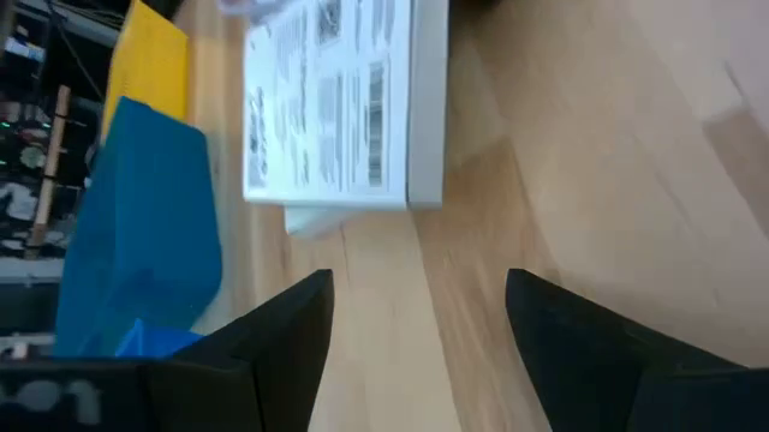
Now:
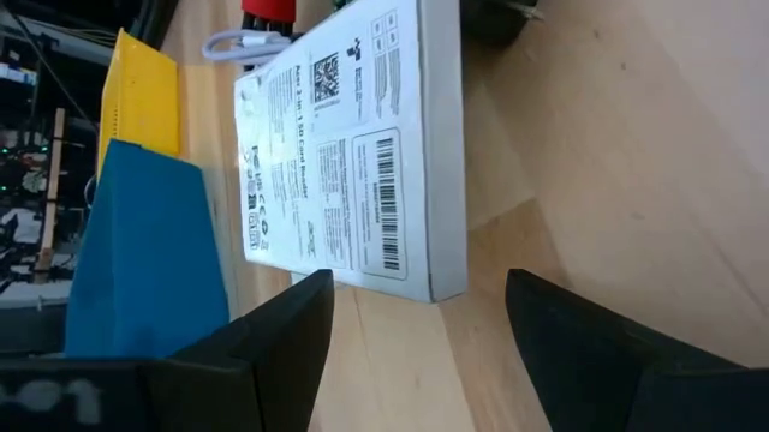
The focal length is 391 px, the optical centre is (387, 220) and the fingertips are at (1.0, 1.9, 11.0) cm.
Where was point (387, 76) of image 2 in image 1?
[383, 10]
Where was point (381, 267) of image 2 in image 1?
[366, 183]
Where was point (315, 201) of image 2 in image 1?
[312, 132]
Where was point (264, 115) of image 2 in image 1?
[272, 61]
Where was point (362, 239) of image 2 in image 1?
[351, 161]
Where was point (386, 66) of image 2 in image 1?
[382, 3]
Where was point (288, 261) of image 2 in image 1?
[284, 192]
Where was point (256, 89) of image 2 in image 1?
[266, 39]
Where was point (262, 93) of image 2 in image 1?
[271, 42]
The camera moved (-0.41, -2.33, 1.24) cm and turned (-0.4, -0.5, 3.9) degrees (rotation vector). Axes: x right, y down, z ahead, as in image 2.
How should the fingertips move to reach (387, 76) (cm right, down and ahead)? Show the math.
Match in image 1: (383, 10)
Lens distortion: small
With the camera's turn undone = (383, 10) rotated by (0.4, 0.5, -3.9) degrees = (372, 7)
Disparity in y = 7 - 76 = -69 px
Pixels from centre = 7 - 220 = -213 px
Depth = (focal length * move down - pixels from centre * move ahead) / disparity = (391 * (-2.33) - (-213) * 1.24) / (-69) = (-911.03 - (-264.12)) / (-69) = -646.91 / (-69) = 9.4 cm
Right of the camera = (x - centre x) * depth / focal length = (387 - 387) * 9.4 / 391 = 0.0 cm
Down from the camera = (y - centre y) * depth / focal length = (76 - 220) * 9.4 / 391 = -3.5 cm
Offset = (right, down, depth) - fingertips = (0.0, -3.5, 9.4) - (1.0, 1.9, 11.0) = (-1.0, -5.4, -1.6) cm
Between the fingers? no
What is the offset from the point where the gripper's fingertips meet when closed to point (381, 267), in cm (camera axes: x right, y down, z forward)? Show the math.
Match in image 1: (366, 183)
Lens distortion: small
With the camera's turn undone = (366, 183) rotated by (0.4, 0.5, -3.9) degrees = (367, 182)
Disparity in y = 182 - 267 = -85 px
Pixels from centre = 182 - 220 = -38 px
Depth = (focal length * move down - pixels from centre * move ahead) / disparity = (391 * (-2.33) - (-38) * 1.24) / (-85) = (-911.03 - (-47.12)) / (-85) = -863.91 / (-85) = 10.2 cm
Right of the camera = (x - centre x) * depth / focal length = (381 - 387) * 10.2 / 391 = -0.2 cm
Down from the camera = (y - centre y) * depth / focal length = (267 - 220) * 10.2 / 391 = 1.2 cm
Offset = (right, down, depth) - fingertips = (-0.2, 1.2, 10.2) - (1.0, 1.9, 11.0) = (-1.2, -0.7, -0.8) cm
Between the fingers? yes
